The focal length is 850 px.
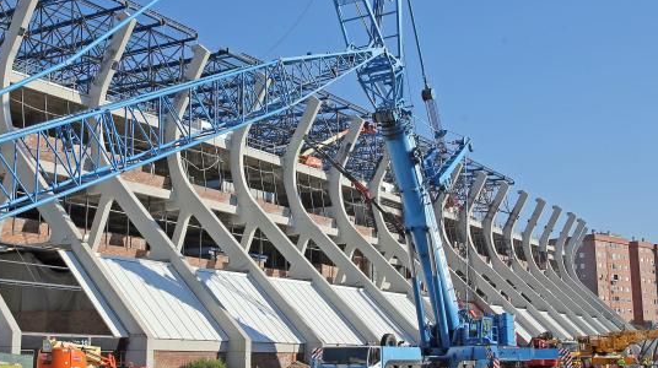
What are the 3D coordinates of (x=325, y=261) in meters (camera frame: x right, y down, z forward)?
(-0.27, 5.82, 64.25)

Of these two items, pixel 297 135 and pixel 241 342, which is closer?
pixel 241 342

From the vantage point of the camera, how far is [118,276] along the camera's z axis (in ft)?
126

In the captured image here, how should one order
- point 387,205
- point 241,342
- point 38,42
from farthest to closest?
1. point 387,205
2. point 38,42
3. point 241,342

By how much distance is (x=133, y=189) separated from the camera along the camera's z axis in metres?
42.9

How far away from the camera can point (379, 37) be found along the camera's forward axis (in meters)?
43.0

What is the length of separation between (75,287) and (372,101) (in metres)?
16.8

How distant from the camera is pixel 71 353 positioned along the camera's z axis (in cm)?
2967

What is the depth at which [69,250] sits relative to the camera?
122 feet

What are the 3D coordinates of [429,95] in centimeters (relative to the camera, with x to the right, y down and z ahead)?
(486, -436, 4219)

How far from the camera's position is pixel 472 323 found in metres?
43.3

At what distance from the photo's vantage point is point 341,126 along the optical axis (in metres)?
65.1

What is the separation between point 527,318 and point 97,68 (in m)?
42.2

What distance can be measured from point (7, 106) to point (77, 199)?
10.4 m

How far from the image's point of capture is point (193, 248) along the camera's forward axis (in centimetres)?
5867

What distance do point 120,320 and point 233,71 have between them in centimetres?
1128

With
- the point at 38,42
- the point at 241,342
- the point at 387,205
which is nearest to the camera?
the point at 241,342

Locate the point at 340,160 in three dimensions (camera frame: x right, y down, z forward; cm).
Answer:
(76, -164, 5843)

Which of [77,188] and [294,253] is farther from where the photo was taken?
[294,253]

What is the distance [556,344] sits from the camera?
60.4 m

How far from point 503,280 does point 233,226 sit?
3107 centimetres

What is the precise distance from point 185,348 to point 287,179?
1894cm

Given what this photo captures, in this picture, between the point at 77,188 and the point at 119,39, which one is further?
the point at 119,39
